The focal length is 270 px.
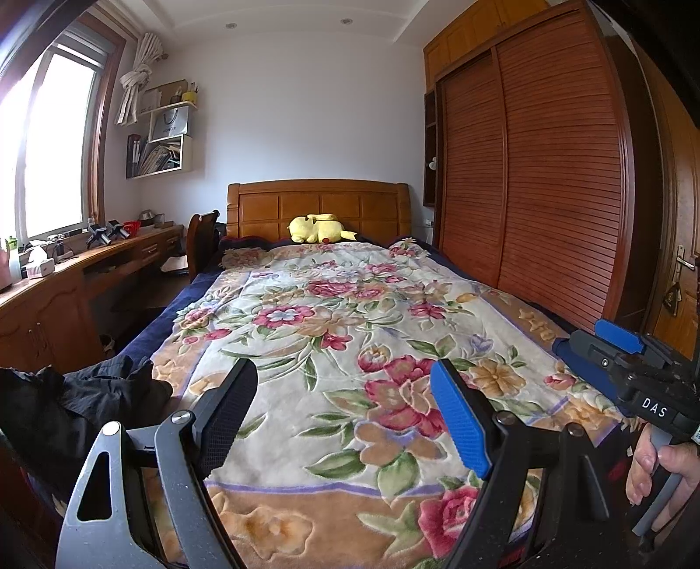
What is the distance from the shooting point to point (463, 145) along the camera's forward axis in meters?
1.35

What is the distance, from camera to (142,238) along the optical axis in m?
1.29

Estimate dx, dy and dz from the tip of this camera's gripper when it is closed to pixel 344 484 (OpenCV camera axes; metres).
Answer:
(0.003, 0.234, 0.186)

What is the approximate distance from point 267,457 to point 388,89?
7.870 ft

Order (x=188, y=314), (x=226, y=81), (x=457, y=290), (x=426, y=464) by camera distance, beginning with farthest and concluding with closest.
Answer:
(x=226, y=81) > (x=457, y=290) > (x=188, y=314) > (x=426, y=464)

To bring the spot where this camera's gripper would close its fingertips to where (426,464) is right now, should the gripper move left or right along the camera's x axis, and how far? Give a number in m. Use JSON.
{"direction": "right", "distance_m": 0.129}

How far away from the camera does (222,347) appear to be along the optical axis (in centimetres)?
66.4

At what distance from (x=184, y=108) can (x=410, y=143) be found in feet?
5.86

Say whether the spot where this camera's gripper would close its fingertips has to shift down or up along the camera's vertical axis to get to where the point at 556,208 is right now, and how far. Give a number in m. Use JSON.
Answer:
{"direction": "up", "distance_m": 0.371}

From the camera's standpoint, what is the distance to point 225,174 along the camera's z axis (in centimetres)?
178.4

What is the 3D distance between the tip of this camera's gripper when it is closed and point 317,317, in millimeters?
732

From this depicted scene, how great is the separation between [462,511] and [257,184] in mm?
2075

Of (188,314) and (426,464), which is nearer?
(426,464)

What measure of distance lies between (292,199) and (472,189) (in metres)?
1.23

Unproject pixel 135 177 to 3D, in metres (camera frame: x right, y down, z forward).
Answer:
(-1.560, -0.877, 1.459)

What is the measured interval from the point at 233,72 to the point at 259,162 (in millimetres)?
856

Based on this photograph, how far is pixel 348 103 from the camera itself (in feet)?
5.68

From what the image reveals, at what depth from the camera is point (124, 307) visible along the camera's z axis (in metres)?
1.10

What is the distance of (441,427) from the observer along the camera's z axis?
42.0 centimetres

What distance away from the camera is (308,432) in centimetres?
42.1

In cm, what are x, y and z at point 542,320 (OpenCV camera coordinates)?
(65.2, 8.6, 70.8)

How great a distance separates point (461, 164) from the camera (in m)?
1.42

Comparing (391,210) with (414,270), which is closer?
(414,270)

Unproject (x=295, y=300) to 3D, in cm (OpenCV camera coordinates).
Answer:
(-17.3, 2.3, 99.5)

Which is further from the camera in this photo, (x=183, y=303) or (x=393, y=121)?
(x=393, y=121)

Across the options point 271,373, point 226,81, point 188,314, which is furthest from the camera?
point 226,81

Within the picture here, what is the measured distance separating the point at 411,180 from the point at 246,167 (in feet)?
4.30
